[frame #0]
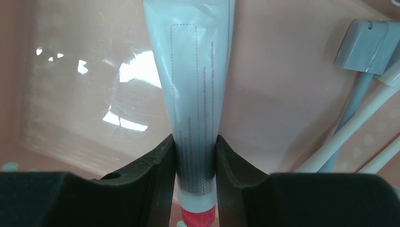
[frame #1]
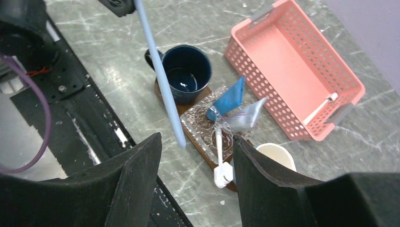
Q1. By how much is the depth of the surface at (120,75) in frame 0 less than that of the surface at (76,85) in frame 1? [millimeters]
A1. 260

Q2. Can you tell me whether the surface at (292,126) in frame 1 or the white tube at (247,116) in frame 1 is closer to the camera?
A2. white tube at (247,116) in frame 1

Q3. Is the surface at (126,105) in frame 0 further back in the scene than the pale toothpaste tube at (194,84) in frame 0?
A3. Yes

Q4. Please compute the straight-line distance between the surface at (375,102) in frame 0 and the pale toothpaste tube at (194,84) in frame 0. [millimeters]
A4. 105

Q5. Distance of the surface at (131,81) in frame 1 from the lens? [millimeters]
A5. 433

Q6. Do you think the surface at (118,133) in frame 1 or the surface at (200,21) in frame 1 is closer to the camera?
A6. surface at (118,133) in frame 1

